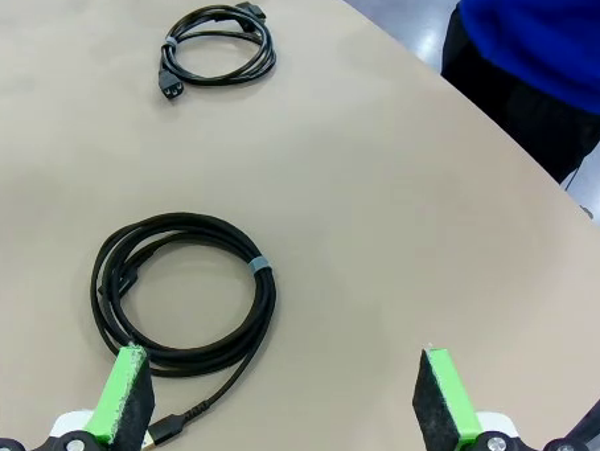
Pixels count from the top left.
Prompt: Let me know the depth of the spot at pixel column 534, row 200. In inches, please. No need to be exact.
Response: around 19 in

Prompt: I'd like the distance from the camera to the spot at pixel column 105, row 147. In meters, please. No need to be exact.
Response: around 0.46 m

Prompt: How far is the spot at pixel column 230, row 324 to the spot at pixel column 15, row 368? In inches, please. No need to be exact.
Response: around 7 in

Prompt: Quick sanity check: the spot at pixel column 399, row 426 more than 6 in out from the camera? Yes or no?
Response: yes

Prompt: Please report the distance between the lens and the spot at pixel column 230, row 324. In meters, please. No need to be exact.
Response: around 0.35 m

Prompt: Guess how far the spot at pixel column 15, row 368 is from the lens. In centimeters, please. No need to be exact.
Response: around 31 cm

